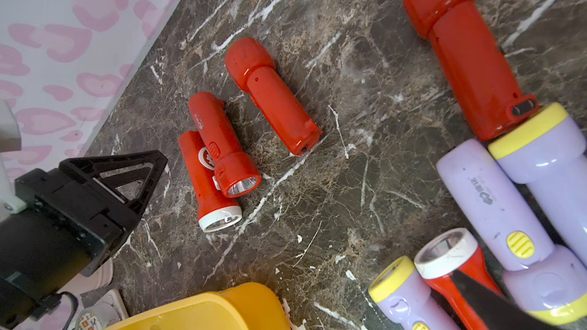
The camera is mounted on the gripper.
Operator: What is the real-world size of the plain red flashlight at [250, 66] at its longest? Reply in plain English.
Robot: That's around 13.2 centimetres.
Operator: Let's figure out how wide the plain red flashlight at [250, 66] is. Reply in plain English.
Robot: Best guess: 3.4 centimetres.
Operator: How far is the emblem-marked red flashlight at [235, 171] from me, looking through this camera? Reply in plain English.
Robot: 27.4 centimetres or so.
